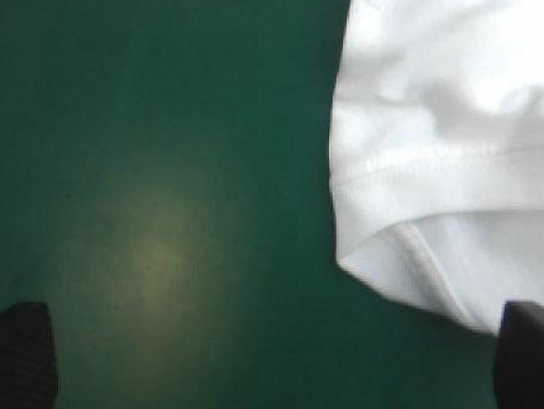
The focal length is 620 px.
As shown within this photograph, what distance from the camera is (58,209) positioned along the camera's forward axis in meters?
0.246

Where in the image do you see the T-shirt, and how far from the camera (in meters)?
(506,98), 0.212 meters

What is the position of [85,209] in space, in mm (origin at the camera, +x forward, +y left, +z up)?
(243, 72, -2)

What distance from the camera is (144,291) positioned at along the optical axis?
0.237 metres

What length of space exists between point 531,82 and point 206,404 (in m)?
0.160

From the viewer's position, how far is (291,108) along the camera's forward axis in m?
0.228

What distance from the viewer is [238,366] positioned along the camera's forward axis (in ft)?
0.749

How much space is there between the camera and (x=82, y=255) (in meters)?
0.243

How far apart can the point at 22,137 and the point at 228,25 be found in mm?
94

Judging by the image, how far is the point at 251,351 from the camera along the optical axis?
0.746ft

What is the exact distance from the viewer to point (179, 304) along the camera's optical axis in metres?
0.234

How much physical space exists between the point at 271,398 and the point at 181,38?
0.451 ft

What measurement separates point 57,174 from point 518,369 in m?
0.190

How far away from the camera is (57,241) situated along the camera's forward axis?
245 millimetres

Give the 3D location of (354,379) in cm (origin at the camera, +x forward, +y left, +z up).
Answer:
(22.0, -2.9, -6.0)
